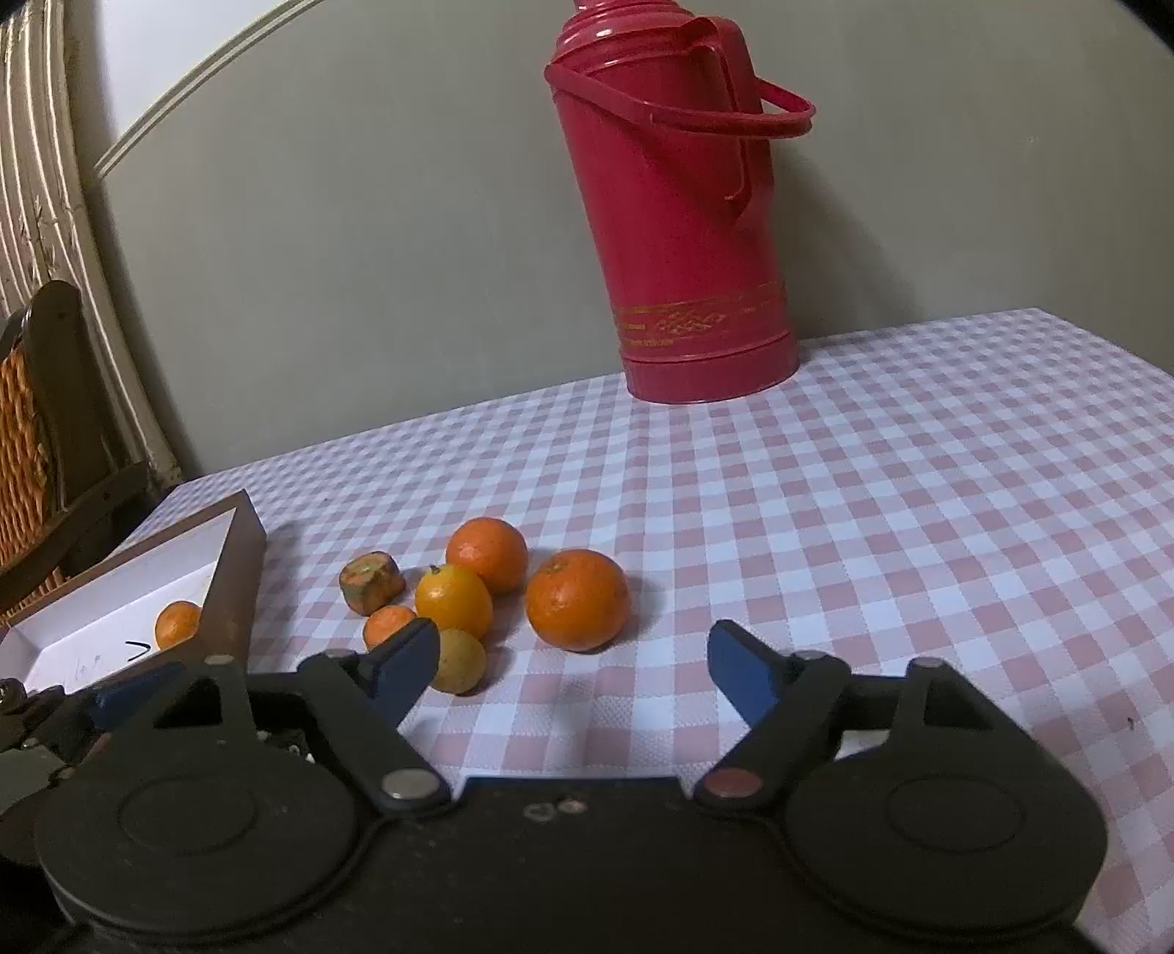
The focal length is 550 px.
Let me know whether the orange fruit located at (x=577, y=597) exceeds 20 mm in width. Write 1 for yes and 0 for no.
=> 1
